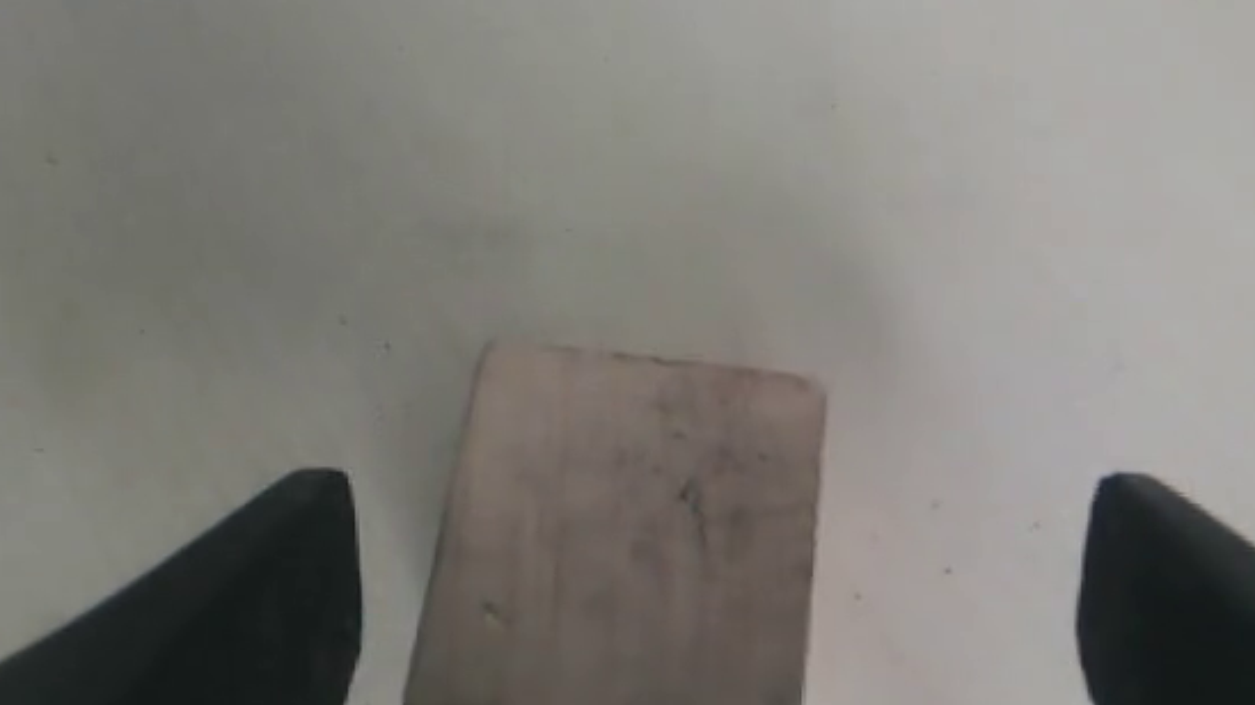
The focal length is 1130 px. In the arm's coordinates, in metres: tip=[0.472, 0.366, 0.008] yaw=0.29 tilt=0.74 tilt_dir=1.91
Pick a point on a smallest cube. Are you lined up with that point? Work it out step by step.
Smallest cube: at (624, 555)
Going straight down, the gripper lands at: (713, 540)
Offset right in the image: about -0.009 m
Offset up in the image: about -0.002 m
Image right, in the arm's axes = (cos(yaw), sin(yaw)) = (cos(0.29), sin(0.29)) = (0.958, 0.286)
Image up, in the arm's axes = (-sin(yaw), cos(yaw)) = (-0.286, 0.958)
Move = offset right * image right + offset up * image up = -0.009 * (0.958, 0.286) + (-0.002) * (-0.286, 0.958) = (-0.008, -0.004) m
Target = tip + move = (0.472, 0.366) + (-0.008, -0.004) = (0.464, 0.362) m
Distance to move = sqrt((-0.008)^2 + (-0.004)^2) = 0.009 m
Lined up (within 0.02 m)? 0.009 < 0.02, so yes
